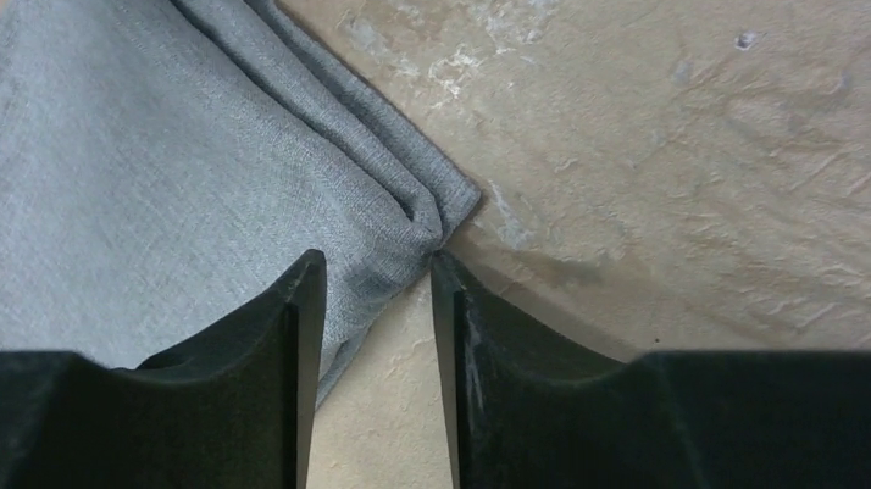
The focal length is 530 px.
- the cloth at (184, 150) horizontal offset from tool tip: left: 7.7 cm
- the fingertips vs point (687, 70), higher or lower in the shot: lower
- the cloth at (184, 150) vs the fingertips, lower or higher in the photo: higher
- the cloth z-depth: 20.9 cm
